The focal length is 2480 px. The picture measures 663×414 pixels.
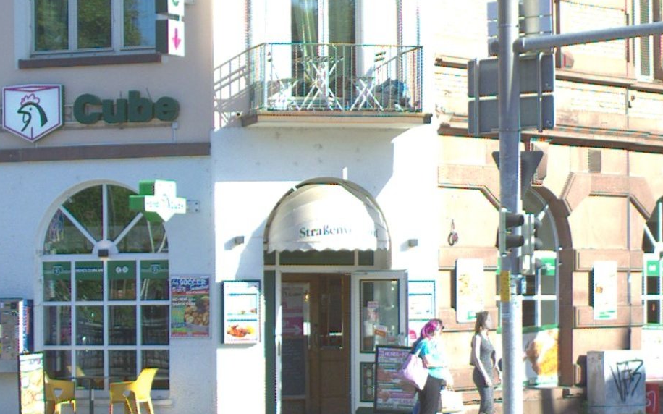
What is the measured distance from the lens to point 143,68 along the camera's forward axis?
34.2 m

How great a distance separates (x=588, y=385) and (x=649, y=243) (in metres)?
2.71

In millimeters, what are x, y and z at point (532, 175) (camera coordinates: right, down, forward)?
(2641, -414, 32606)

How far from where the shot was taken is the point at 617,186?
37549 millimetres

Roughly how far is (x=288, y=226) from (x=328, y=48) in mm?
2639

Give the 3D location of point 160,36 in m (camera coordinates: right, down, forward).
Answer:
(-2.40, -2.36, 34.78)

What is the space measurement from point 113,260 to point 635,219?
8.46 meters

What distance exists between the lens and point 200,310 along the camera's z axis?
33795 mm

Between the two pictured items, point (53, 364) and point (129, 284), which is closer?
point (53, 364)

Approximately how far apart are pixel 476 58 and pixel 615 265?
4.59 metres

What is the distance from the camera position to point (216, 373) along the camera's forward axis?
111ft

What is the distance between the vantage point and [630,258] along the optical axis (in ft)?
124

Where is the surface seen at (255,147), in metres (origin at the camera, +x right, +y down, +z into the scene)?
(-1.03, -0.80, 33.48)

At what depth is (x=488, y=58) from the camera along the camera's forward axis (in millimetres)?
34948

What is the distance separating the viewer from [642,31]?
32.2 metres

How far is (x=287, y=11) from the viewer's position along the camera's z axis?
3365 centimetres

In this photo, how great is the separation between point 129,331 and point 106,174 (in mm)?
2196

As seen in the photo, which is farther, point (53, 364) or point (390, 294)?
point (390, 294)

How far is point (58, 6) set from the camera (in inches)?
1380

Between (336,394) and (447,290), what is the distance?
2.95 metres
